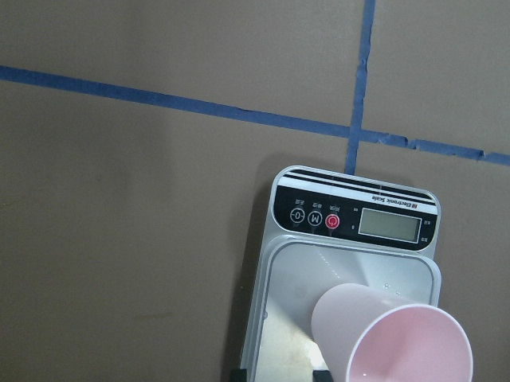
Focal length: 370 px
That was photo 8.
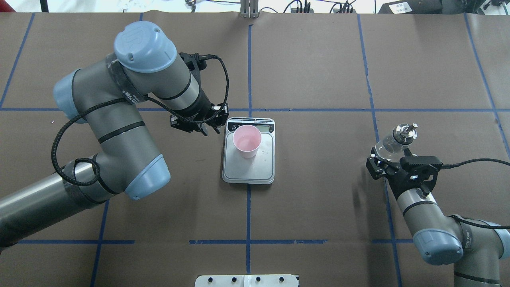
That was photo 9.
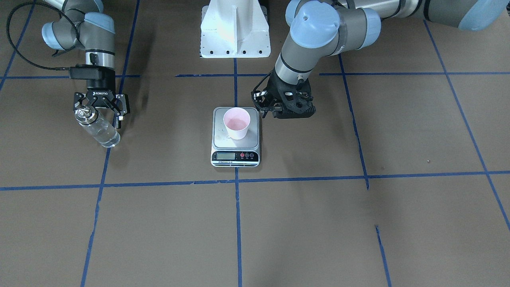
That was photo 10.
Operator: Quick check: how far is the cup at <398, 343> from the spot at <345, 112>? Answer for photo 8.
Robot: 184 mm.
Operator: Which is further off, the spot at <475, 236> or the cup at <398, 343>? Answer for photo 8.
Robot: The spot at <475, 236>.
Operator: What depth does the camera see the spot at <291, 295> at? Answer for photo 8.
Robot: 278 mm.
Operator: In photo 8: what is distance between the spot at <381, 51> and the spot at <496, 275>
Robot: 234 mm.
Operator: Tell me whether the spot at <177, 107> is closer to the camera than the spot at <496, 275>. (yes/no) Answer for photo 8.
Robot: Yes.
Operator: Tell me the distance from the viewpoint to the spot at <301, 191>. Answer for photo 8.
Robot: 291 mm.
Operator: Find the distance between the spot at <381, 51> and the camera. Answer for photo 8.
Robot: 317 mm.
